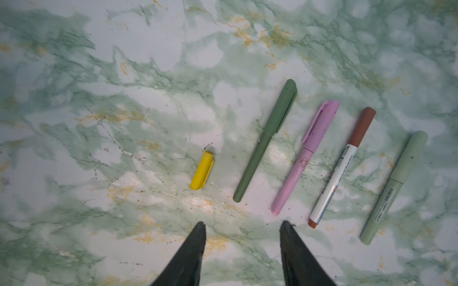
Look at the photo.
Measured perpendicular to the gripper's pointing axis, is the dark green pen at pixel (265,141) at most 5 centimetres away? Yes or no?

yes

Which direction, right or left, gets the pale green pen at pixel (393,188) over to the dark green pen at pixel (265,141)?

left

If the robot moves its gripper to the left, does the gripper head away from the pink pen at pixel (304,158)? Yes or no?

yes

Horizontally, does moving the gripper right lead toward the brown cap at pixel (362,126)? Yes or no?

yes

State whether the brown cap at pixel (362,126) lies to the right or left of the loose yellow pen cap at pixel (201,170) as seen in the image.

right

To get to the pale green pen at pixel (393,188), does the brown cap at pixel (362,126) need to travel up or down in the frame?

down

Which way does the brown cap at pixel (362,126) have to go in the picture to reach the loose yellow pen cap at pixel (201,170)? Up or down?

down

